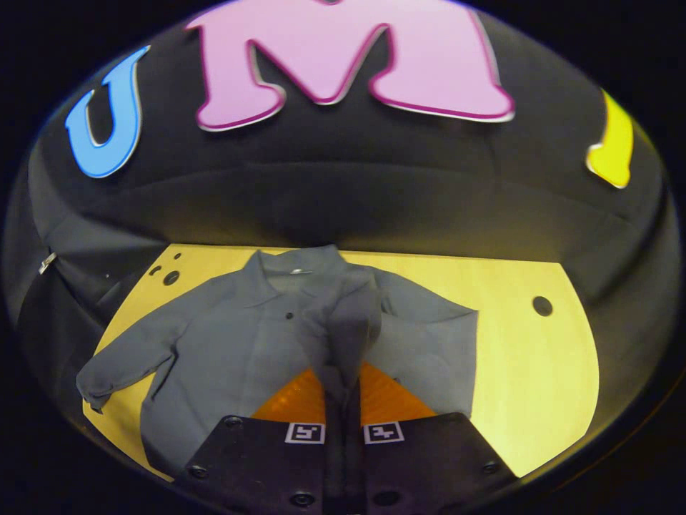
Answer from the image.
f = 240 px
For this image, determine the depth of the spot at pixel x=498, y=175.
Answer:
roughly 23.5 centimeters
Let me know the depth of the spot at pixel x=308, y=203.
Answer:
roughly 34.2 centimeters
From the camera, how far is the spot at pixel x=328, y=126?
Answer:
roughly 21.2 centimeters
If I drew a straight line from the spot at pixel x=498, y=175 to the spot at pixel x=331, y=240, how long would it be?
Answer:
roughly 32.5 centimeters
Tell me how far into the scene the spot at pixel x=505, y=221 sits, measured from the camera.
Answer:
roughly 31.4 centimeters
